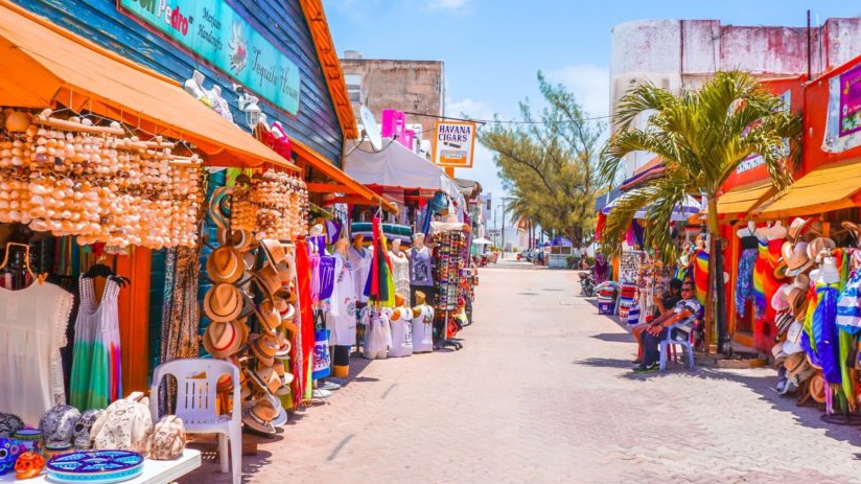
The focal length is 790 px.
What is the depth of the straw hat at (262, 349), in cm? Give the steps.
Opposite edges: (265, 333), (265, 365)
Actual span ≈ 28.3 cm
Apparent span = 365 - 333 = 32 px
Depth = focal length × actual span / apparent span = 790 × 28.3 / 32 = 698.7 cm
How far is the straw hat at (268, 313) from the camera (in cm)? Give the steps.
Opposite edges: (258, 304), (276, 330)
Actual span ≈ 26.9 cm
Apparent span = √((276 - 258)² + (330 - 304)²) = 32 px
Depth = focal length × actual span / apparent span = 790 × 26.9 / 32 = 664.1 cm
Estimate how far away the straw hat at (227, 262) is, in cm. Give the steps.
Opposite edges: (206, 266), (244, 266)
Actual span ≈ 31.1 cm
Apparent span = 244 - 206 = 38 px
Depth = focal length × actual span / apparent span = 790 × 31.1 / 38 = 646.6 cm
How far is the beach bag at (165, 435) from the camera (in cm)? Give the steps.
Opposite edges: (167, 415), (167, 460)
Actual span ≈ 23.2 cm
Apparent span = 460 - 415 = 45 px
Depth = focal length × actual span / apparent span = 790 × 23.2 / 45 = 407.3 cm
